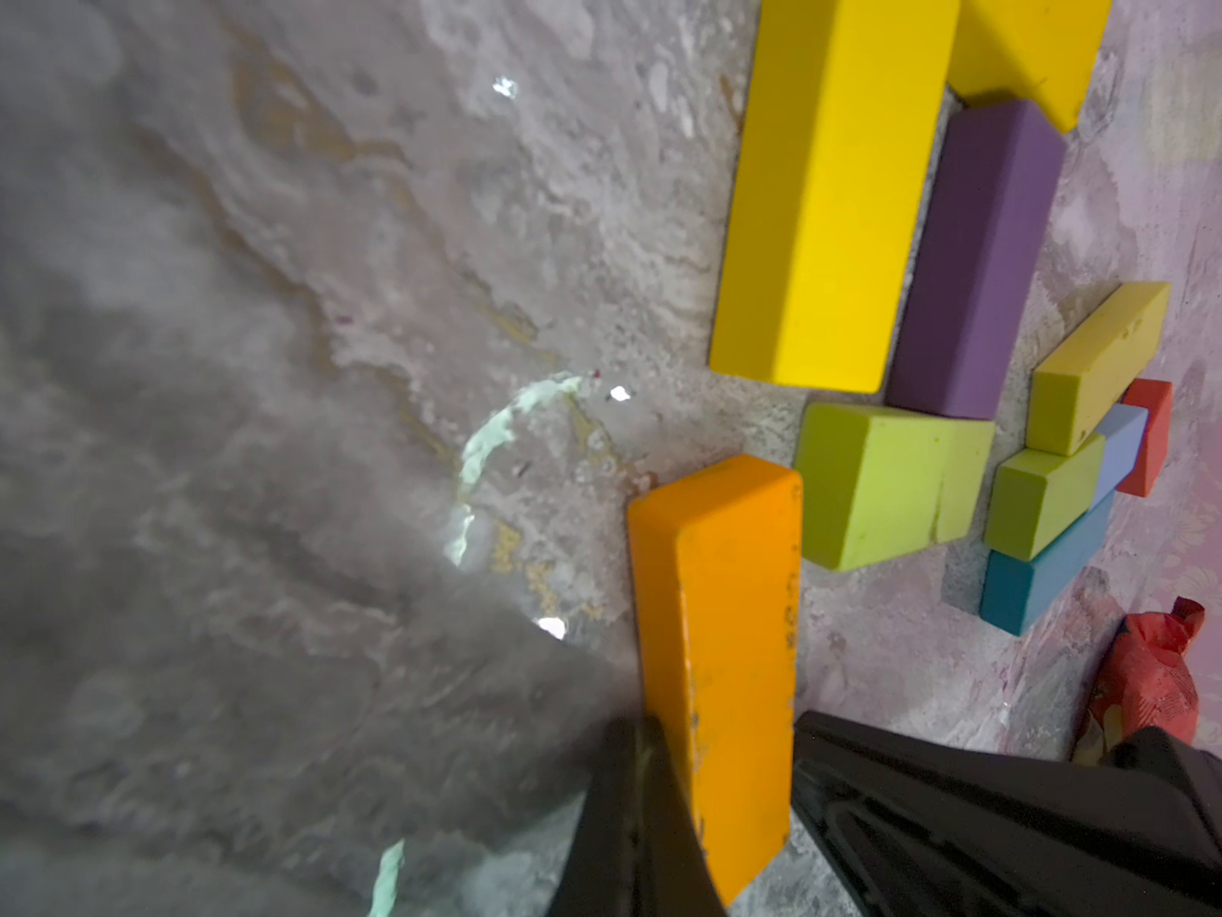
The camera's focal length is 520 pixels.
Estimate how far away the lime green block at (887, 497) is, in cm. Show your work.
Actual span ≈ 3.0 cm
Opposite edges: (879, 561), (900, 411)
Span in pixels = sqrt((900 - 879)^2 + (561 - 411)^2) = 151 px
Distance = focal length * actual span / span in pixels = 520 * 3.0 / 151 = 10.3 cm
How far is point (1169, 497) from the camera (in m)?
0.426
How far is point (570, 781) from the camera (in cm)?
9.2
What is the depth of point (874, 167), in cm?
7.8
